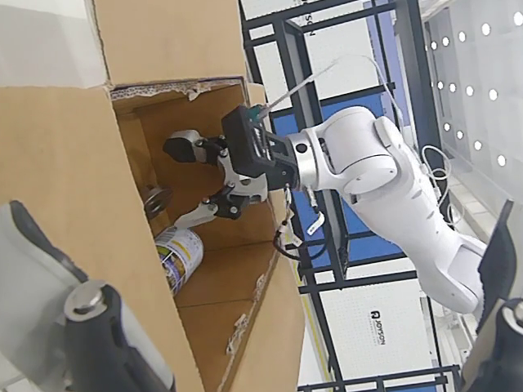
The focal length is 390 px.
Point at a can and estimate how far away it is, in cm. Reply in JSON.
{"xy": [179, 248], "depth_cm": 44.5}
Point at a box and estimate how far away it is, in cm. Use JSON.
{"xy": [194, 69], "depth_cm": 31.1}
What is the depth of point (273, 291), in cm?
45.2
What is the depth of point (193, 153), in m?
0.477
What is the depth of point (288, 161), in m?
0.438
